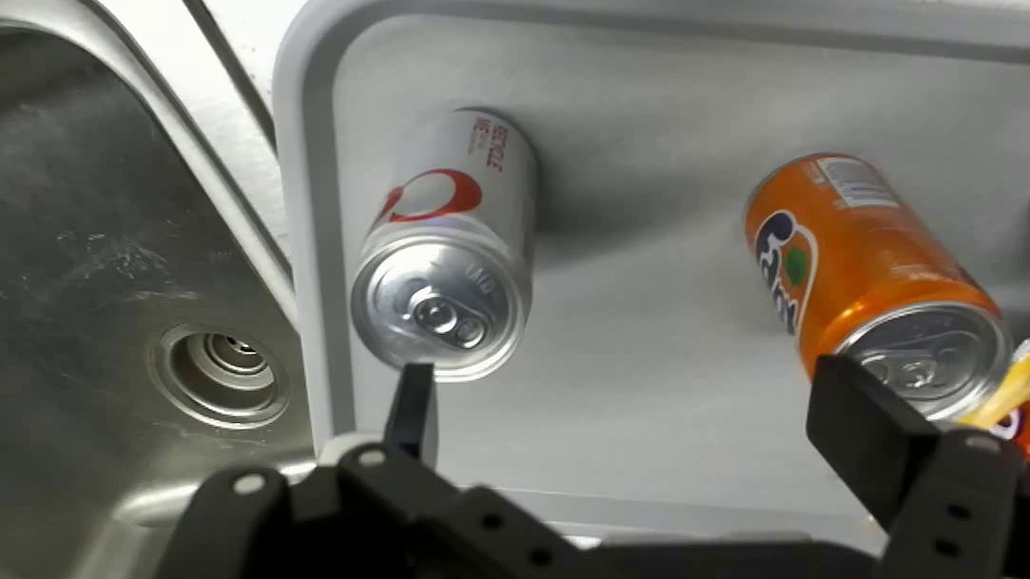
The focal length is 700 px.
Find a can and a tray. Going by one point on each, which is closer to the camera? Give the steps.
Can: at (878, 298), depth ≈ 20.6 cm
Tray: at (670, 84), depth ≈ 26.8 cm
Comparison: 20.6 < 26.8
Closer to the camera: can
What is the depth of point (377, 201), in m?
0.308
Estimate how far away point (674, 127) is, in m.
0.278
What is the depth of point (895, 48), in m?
0.254
